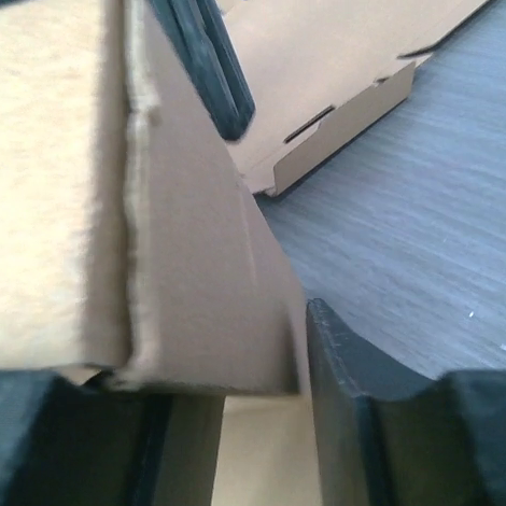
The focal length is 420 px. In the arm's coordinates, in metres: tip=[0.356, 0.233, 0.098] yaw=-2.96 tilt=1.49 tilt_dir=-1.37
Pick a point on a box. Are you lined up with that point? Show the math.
Box: pixel (329, 61)
Where the gripper would land if lowered vertically: (303, 379)
Gap right in the image ≈ 0.032 m
Gap up in the image ≈ 0.253 m
Image right, in the arm's axes = (cos(yaw), sin(yaw)) = (cos(-2.96), sin(-2.96)) = (-0.984, -0.181)
Image up, in the arm's axes = (-sin(yaw), cos(yaw)) = (0.181, -0.984)
Move = gap right * image right + gap up * image up = 0.032 * (-0.984, -0.181) + 0.253 * (0.181, -0.984) = (0.014, -0.255) m
New position = tip + move = (0.356, 0.233) + (0.014, -0.255) = (0.370, -0.022) m
Distance to move = sqrt(0.014^2 + (-0.255)^2) = 0.255 m
Lined up (within 0.02 m)? 0.255 >= 0.02, so no
